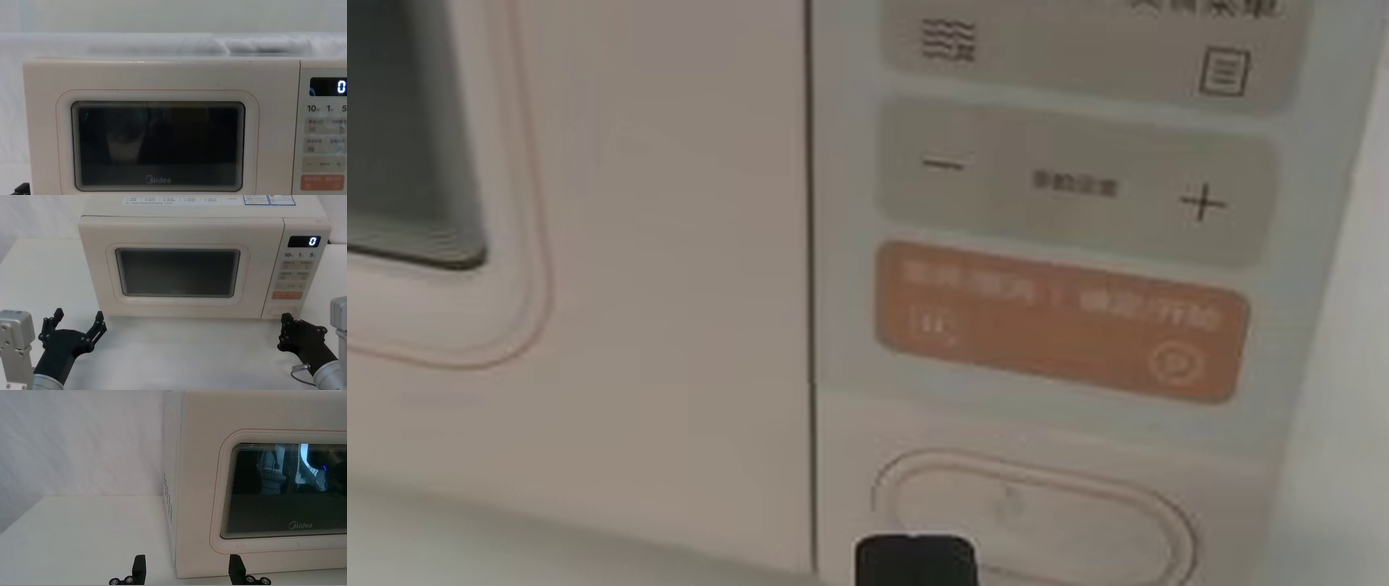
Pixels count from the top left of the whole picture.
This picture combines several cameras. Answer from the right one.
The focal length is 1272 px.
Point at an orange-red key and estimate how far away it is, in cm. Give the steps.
Position in the image: (1065, 314)
Endpoints: (877, 293), (1242, 351)
Span in the image = √((1242 - 877)² + (351 - 293)²) = 370 px
True span ≈ 5.9 cm
Depth = focal length · true span / span in the image = 1272 · 5.9 / 370 = 20.3 cm
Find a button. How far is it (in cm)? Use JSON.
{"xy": [1036, 523], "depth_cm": 23.1}
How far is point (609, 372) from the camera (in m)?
0.24
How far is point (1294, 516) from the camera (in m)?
0.29
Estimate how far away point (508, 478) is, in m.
0.27
